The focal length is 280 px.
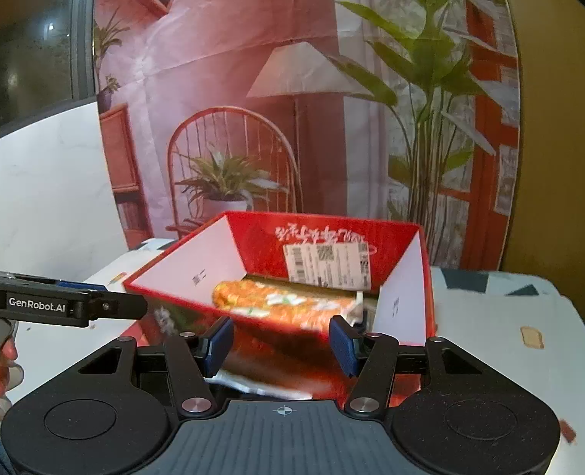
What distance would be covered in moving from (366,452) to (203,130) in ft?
2.55

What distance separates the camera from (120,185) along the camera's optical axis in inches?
35.88

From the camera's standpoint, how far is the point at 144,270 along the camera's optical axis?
304 mm

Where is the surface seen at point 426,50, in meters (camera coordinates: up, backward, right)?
(0.379, -0.443, 0.269)

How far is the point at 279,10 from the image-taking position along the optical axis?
499 mm

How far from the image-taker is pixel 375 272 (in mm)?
406

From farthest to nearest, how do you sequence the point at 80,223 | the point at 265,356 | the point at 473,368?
the point at 80,223 → the point at 265,356 → the point at 473,368

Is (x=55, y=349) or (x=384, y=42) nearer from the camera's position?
(x=55, y=349)

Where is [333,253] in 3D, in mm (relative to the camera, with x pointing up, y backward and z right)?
(-23, -418, 60)

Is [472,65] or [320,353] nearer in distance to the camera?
[320,353]

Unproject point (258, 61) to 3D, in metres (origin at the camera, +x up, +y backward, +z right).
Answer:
(0.407, -0.573, -0.075)

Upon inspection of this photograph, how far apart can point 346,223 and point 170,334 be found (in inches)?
10.52

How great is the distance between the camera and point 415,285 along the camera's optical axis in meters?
0.27

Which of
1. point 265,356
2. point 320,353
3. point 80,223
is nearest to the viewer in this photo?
point 320,353

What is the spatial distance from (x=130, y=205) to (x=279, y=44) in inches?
29.73

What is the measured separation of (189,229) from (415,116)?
705 millimetres

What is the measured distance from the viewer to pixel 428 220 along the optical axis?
595 millimetres

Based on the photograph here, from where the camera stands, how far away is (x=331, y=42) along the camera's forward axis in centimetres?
50.2

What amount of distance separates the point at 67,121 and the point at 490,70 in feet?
4.72

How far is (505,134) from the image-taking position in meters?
0.45

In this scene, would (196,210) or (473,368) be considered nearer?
(473,368)

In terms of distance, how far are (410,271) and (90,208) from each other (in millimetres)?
1275

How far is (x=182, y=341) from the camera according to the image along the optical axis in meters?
0.09
